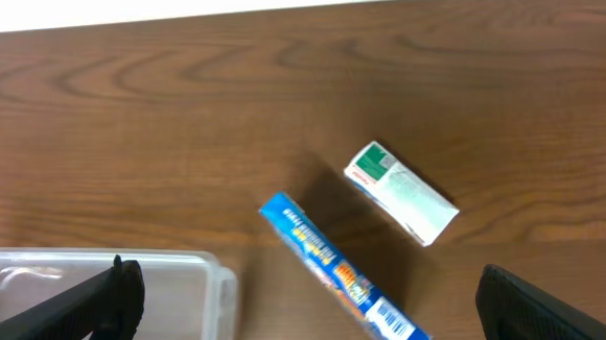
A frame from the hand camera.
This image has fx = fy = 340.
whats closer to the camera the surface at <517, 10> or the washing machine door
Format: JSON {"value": null}
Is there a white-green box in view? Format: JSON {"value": true}
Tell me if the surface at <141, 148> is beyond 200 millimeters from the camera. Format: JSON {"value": true}
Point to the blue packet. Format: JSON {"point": [338, 272]}
